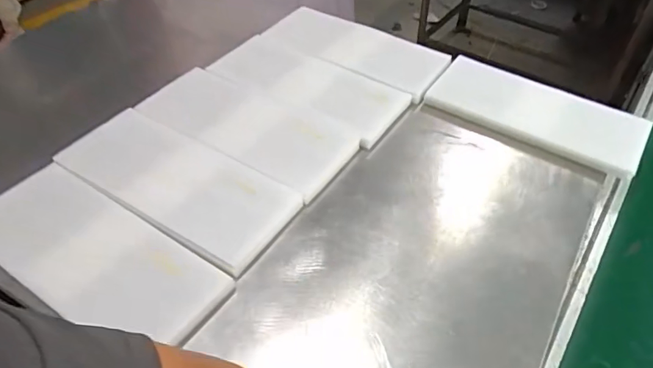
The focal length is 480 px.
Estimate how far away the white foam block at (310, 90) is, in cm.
92.3
